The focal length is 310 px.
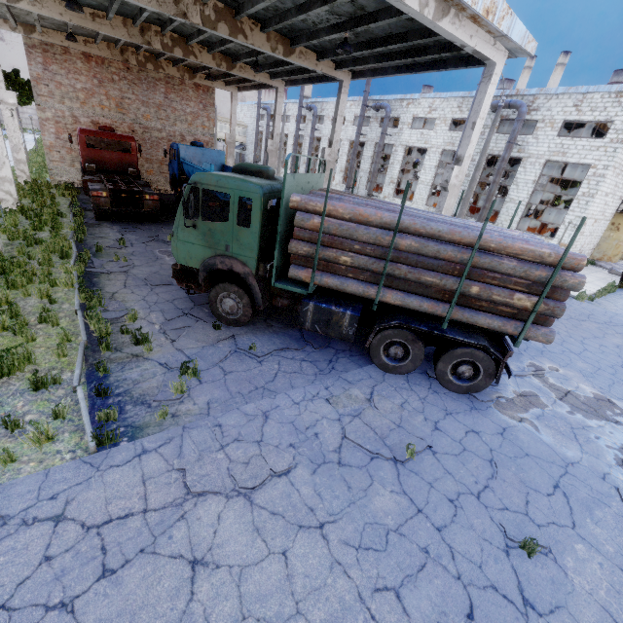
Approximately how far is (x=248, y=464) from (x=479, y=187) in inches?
1995

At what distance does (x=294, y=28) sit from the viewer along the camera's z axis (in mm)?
11086

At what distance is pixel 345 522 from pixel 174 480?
2477mm

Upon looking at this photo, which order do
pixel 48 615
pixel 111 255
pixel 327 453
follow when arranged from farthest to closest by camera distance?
pixel 111 255
pixel 327 453
pixel 48 615

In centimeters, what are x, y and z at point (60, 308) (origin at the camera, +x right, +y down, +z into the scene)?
(-632, -9, 786)

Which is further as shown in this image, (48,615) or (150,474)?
(150,474)

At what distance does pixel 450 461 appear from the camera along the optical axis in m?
5.54

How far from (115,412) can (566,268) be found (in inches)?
321

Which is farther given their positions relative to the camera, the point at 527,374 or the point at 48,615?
the point at 527,374

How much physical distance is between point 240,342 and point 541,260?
21.1 feet

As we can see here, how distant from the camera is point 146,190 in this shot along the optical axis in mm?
16141

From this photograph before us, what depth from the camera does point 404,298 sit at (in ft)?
21.6

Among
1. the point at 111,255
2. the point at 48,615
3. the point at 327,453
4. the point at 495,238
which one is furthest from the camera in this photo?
the point at 111,255

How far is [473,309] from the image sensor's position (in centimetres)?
665

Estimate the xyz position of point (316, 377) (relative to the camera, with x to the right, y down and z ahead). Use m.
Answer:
(0.12, 1.49, 7.06)

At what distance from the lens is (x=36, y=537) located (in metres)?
3.60

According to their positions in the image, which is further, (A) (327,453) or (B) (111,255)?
(B) (111,255)

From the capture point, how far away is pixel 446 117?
28547mm

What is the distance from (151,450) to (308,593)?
116 inches

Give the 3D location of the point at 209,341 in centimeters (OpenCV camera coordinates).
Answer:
(-248, 72, 759)

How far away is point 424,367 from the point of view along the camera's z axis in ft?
26.7

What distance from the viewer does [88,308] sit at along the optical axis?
24.6 feet

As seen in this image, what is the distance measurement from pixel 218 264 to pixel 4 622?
6185 millimetres
